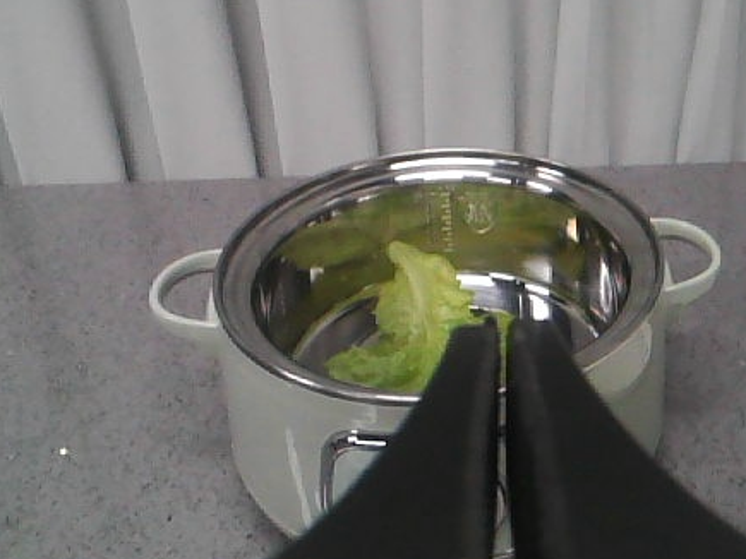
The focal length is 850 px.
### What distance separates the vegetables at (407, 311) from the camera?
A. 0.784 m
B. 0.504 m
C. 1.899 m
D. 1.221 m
B

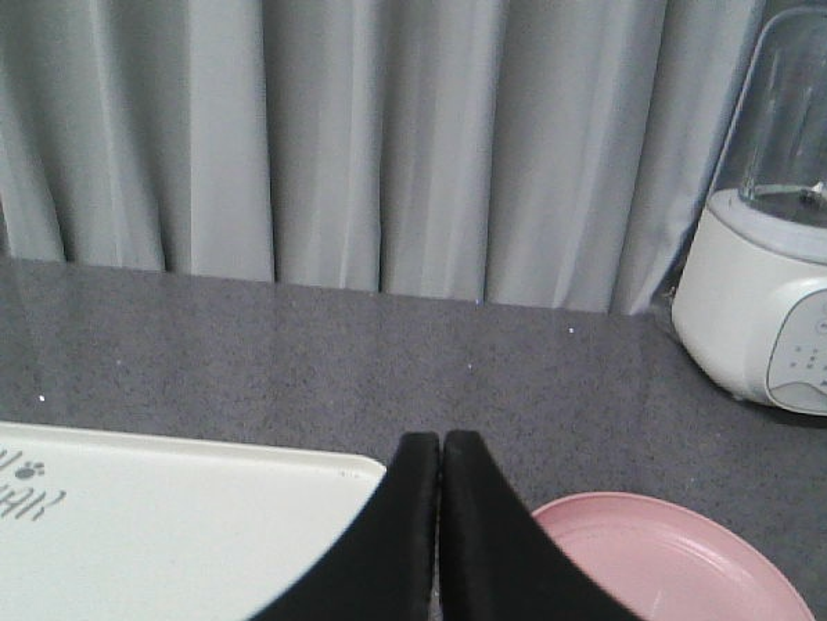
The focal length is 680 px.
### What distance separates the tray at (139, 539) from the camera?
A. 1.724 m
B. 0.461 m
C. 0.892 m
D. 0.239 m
B

